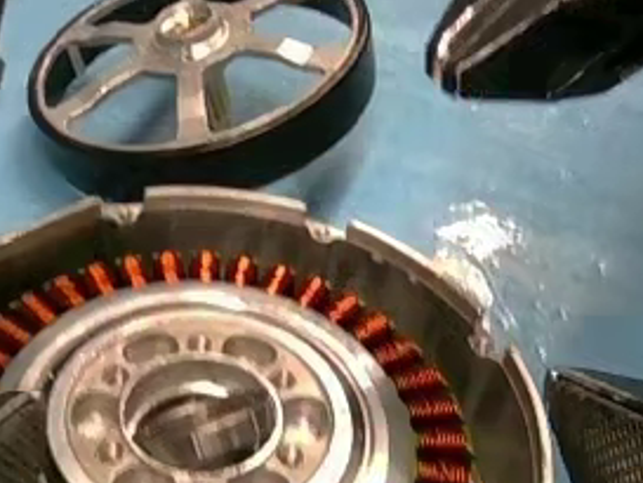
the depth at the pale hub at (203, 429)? 13 cm
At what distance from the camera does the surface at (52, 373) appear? 13 cm
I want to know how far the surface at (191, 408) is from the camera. 13 cm
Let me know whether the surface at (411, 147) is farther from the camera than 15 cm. yes
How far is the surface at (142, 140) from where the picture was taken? 24 cm
